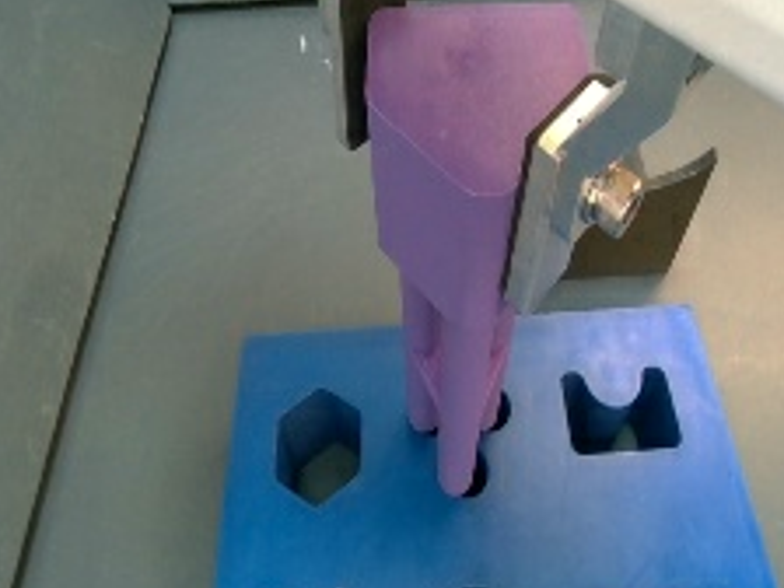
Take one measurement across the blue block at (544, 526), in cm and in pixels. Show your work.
Physical size ≈ 22.5 cm
Endpoints: (225, 526), (754, 526)
Size in pixels = 754 − 225 = 529 px
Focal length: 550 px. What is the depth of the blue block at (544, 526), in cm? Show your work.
Depth = focal length × physical size ÷ size in pixels = 550 × 22.5 ÷ 529 = 23.4 cm
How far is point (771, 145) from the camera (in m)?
0.388
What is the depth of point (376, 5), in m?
0.147
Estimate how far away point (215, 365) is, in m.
0.329
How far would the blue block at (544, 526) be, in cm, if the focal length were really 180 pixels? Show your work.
Depth = focal length × physical size ÷ size in pixels = 180 × 22.5 ÷ 529 = 7.7 cm
